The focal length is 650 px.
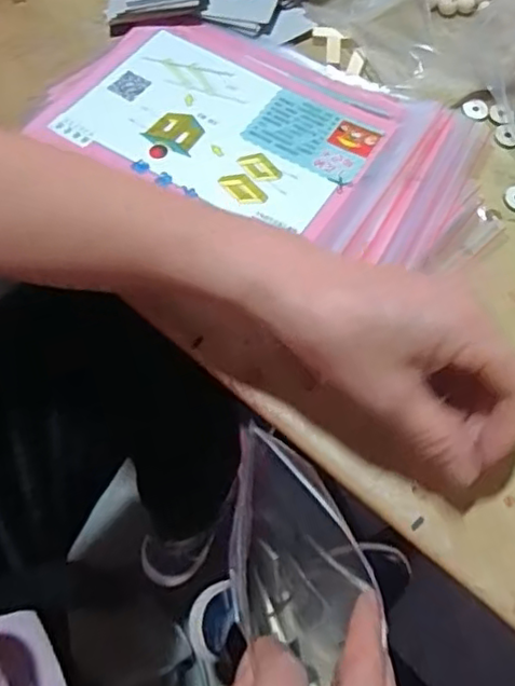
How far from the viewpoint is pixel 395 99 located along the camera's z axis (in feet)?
1.447

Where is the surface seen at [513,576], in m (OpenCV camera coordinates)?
(0.131, 0.113, 0.344)

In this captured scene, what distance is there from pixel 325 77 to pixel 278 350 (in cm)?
21.5

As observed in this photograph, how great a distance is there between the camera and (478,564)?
34.8 cm

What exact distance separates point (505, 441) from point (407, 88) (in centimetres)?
26.2

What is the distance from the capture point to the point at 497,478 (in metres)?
0.362

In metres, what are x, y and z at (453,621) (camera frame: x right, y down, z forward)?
(0.296, 0.390, 1.030)

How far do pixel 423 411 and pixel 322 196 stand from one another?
17.4cm

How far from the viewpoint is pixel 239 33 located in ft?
1.565

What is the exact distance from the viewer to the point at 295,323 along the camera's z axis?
0.960 feet

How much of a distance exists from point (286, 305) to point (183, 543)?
0.594 meters

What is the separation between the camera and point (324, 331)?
29.0cm

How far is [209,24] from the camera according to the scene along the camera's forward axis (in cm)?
48.1

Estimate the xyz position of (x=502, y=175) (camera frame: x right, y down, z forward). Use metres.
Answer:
(0.173, -0.118, 0.427)

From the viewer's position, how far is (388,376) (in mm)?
293

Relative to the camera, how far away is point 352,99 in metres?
0.447
